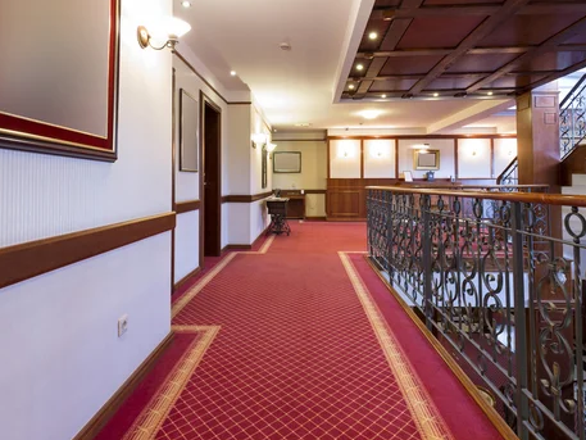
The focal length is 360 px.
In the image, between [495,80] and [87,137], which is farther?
[495,80]

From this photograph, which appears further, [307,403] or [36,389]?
[307,403]

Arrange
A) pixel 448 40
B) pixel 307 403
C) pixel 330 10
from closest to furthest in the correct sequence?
1. pixel 307 403
2. pixel 330 10
3. pixel 448 40

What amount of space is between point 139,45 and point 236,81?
12.3 feet

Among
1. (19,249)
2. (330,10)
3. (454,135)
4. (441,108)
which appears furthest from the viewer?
(454,135)

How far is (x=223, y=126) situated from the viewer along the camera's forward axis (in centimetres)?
601

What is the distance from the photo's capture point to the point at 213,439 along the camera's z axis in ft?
5.34

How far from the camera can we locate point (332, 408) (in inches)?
72.7

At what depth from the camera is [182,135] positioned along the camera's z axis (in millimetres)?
3946

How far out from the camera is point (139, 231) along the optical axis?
2022 millimetres

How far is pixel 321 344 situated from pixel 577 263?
166 centimetres

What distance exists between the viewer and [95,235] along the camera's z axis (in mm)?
1591

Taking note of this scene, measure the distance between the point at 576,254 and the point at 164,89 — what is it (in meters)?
2.44

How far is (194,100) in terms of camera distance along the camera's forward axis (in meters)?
4.37

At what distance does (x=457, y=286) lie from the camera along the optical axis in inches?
95.3

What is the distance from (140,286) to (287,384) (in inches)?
40.0

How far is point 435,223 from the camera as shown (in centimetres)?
288

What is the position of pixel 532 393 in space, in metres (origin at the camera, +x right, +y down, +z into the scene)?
(1.06, 0.76, 1.63)

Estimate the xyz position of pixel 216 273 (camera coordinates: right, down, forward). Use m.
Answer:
(-0.97, 0.67, 4.58)

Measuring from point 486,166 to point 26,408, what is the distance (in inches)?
463

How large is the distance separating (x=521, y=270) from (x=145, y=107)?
2.20 m

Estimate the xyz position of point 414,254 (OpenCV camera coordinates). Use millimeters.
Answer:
(1124, 314, 3347)

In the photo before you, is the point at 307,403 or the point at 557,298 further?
the point at 557,298
